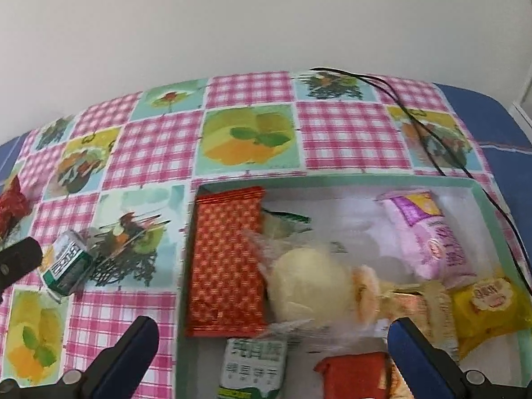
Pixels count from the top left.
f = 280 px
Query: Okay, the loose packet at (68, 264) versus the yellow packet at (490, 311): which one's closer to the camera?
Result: The yellow packet.
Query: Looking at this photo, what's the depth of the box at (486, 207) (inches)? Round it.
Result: 9 inches.
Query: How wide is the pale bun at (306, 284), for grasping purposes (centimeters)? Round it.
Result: 6 centimeters.
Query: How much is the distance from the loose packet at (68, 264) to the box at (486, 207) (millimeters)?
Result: 420 millimeters.
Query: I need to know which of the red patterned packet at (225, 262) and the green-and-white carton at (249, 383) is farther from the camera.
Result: The red patterned packet.
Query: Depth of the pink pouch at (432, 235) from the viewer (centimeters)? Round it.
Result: 19 centimeters.
